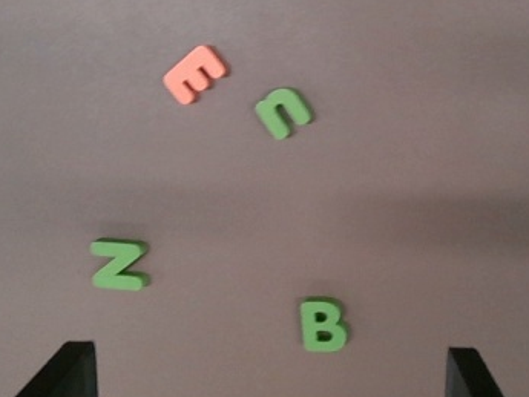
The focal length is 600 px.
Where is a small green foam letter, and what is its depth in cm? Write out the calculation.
Pixel: (324, 328)
Opposite edges: (302, 324), (347, 324)
Size in pixels = 347 - 302 = 45 px
Actual size ≈ 2.6 cm
Depth = focal length × actual size / size in pixels = 600 × 2.6 / 45 = 34.7 cm
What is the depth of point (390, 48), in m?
0.32
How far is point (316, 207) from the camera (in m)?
0.34
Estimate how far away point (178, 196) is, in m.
0.35
